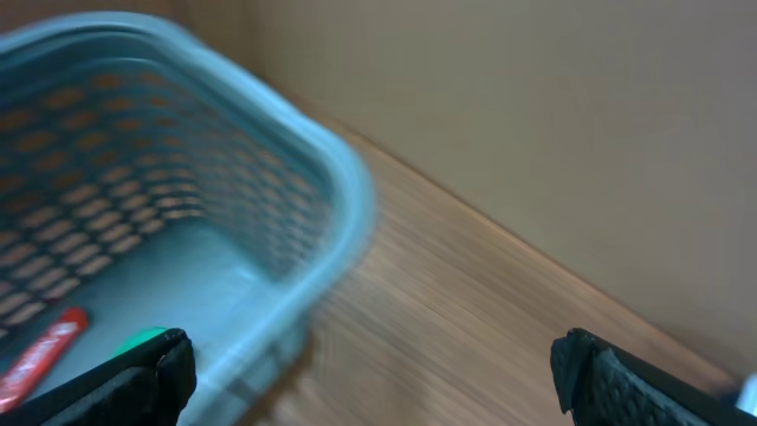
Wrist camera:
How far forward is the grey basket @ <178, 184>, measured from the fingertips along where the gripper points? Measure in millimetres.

It's 327 millimetres.

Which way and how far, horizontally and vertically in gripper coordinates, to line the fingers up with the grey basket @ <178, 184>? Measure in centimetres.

Shift 22.6 centimetres to the left and 8.6 centimetres down.

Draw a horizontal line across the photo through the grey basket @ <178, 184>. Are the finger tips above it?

No.

